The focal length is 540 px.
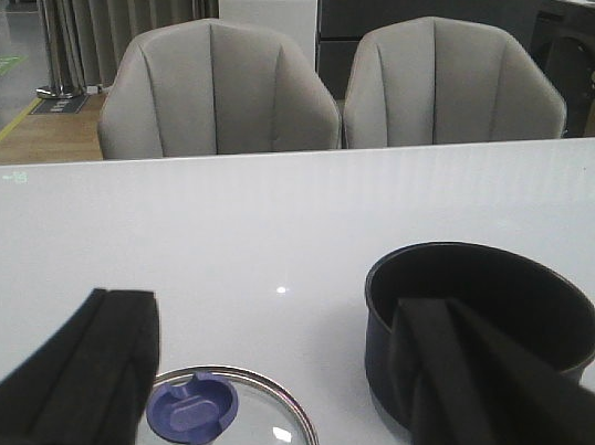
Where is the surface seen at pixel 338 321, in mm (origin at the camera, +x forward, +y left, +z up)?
(533, -40, -97)

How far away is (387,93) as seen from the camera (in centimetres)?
119.4

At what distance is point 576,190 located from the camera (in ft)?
2.672

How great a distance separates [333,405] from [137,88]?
2.669ft

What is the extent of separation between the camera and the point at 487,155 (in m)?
0.930

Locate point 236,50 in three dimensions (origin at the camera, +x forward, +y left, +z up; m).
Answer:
(1.137, 0.130, 0.366)

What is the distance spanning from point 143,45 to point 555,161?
0.799 metres

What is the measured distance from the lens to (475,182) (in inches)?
32.73

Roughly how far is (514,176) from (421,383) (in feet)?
2.731

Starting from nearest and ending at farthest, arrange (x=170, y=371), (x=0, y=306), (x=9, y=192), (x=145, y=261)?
(x=170, y=371) < (x=0, y=306) < (x=145, y=261) < (x=9, y=192)

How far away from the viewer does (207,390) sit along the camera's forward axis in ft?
1.258

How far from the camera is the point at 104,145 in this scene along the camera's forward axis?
1.018m

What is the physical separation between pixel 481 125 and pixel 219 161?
65.7cm

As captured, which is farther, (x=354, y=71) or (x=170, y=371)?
(x=354, y=71)

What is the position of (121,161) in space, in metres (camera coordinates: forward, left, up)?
(0.872, 0.287, 0.099)

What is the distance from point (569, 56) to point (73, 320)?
7.690 feet

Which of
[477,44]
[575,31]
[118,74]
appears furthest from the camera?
[575,31]

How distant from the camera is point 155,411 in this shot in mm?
361

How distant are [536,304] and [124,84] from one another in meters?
0.859

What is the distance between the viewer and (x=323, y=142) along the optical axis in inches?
44.00

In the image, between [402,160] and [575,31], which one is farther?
[575,31]

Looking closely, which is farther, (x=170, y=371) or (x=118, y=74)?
(x=118, y=74)

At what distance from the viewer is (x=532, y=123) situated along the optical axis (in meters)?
1.182
